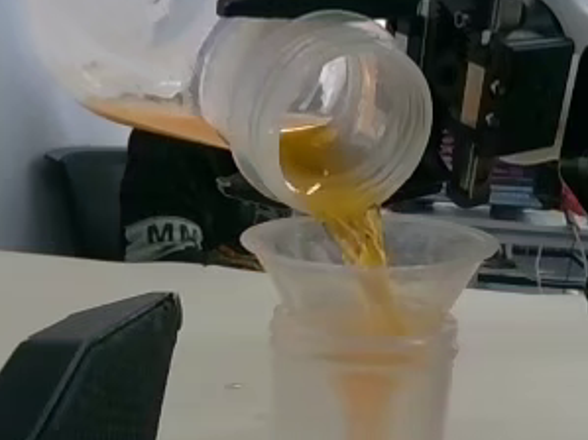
In terms of distance to the camera, which is greater: the orange liquid at (333, 185) or the spot at (6, 401)? The orange liquid at (333, 185).
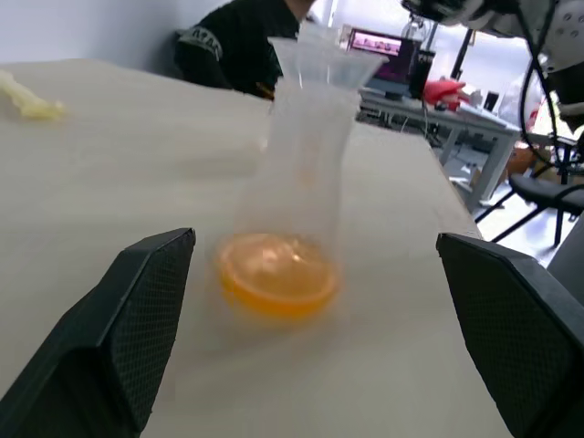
In terms of distance to the camera, which is greater: the spot at (234, 257) or the spot at (272, 299)? The spot at (234, 257).
